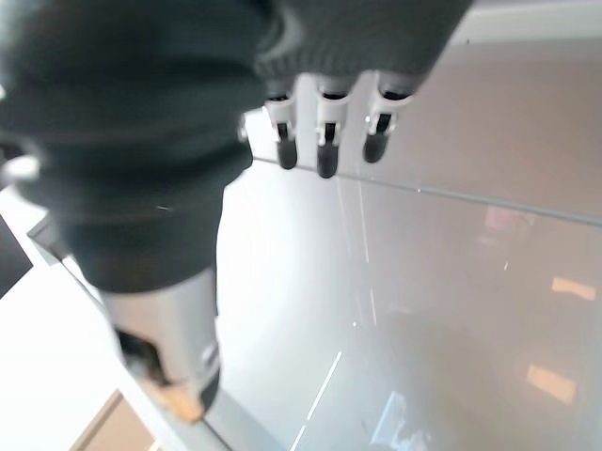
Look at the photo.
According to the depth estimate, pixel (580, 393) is 0.184 m from the camera.
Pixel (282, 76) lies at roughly 0.068 m from the camera.
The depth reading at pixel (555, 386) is 0.190 m.
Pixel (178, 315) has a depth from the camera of 0.072 m.
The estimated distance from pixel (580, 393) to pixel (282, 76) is 0.258 m.
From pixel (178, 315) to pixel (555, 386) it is 0.246 m.
